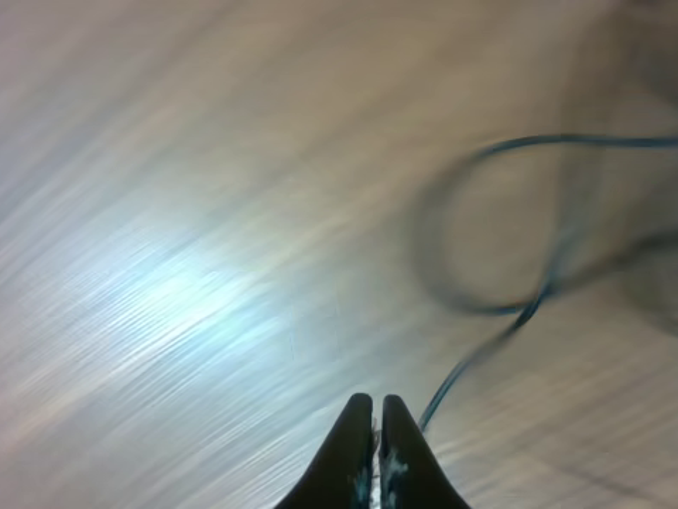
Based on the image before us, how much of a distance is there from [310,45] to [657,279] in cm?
24.2

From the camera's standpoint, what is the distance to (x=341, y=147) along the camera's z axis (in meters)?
0.275

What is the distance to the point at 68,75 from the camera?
1.021ft

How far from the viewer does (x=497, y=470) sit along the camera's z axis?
26.7 centimetres

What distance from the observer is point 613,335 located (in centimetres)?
24.8

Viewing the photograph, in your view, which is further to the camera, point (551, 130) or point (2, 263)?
point (2, 263)

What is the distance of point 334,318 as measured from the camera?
0.283 metres

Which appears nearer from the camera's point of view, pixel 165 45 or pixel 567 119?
pixel 567 119

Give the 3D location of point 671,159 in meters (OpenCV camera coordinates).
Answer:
(0.184, -0.053, 0.235)

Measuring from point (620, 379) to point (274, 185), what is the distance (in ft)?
0.766

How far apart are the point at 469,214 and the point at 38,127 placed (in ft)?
0.934

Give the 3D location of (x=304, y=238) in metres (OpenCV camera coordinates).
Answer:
(-0.020, -0.010, 0.283)

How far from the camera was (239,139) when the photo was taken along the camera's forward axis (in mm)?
288

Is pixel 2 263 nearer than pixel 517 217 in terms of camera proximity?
No

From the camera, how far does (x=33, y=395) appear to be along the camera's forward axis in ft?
1.092

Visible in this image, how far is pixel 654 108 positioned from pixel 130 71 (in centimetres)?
31.4

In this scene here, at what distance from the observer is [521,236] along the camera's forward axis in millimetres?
255

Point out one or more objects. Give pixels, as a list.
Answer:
- cable (495, 306)
